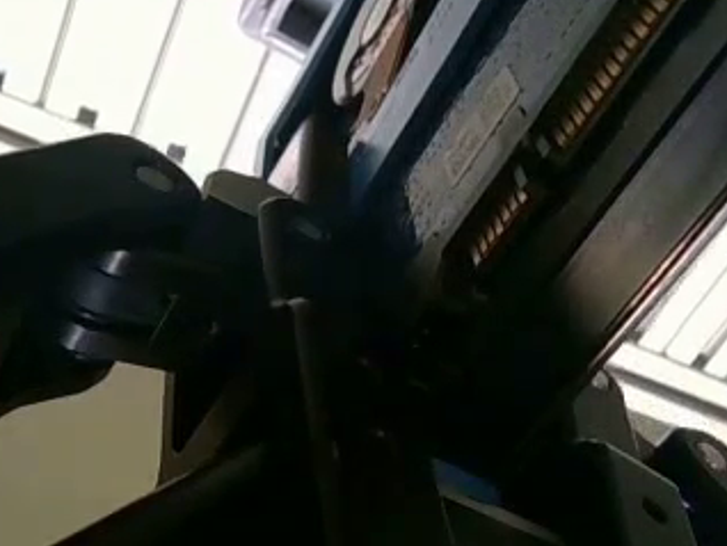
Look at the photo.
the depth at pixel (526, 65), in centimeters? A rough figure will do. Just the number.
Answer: 11
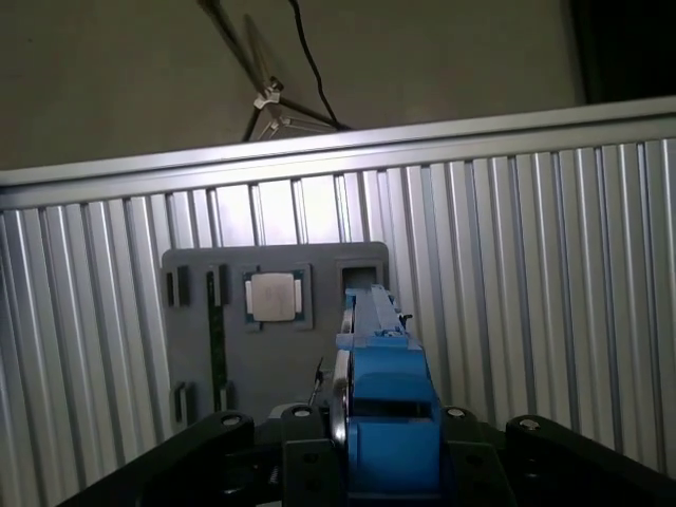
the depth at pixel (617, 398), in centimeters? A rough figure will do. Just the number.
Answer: 39
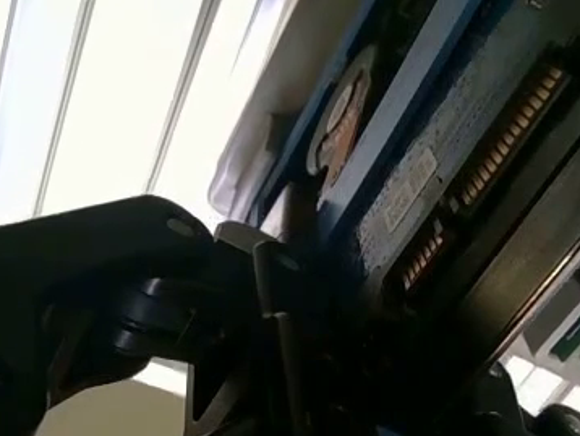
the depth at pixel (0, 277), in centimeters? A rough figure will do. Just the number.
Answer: 8
